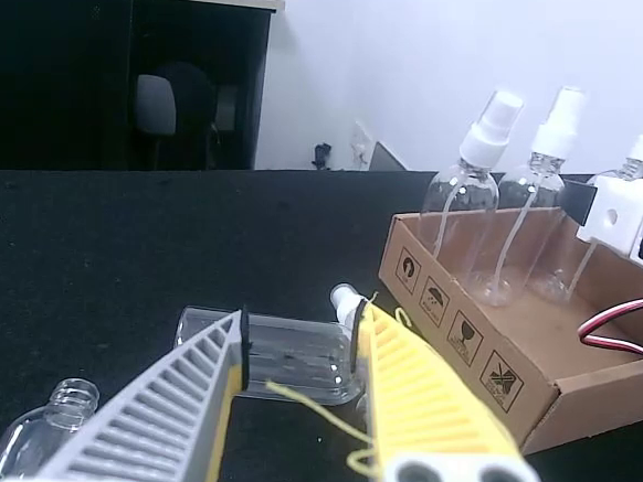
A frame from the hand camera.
The vector from the surface at 206,383 to the surface at 242,142 has a length of 1.7 m.
The camera depth at the surface at 399,376 is 0.1 m.
Of the surface at 414,34 and the surface at 545,64, the shallower in depth is the surface at 545,64.
The distance from the camera to the surface at 206,383 is 0.1 m.
